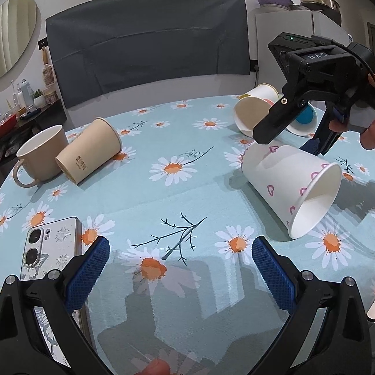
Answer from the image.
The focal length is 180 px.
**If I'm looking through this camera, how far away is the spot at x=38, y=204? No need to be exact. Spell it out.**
nineteen centimetres

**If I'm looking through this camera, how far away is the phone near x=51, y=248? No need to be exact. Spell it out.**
thirteen centimetres

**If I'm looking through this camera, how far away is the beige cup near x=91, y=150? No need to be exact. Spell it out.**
twenty-one centimetres

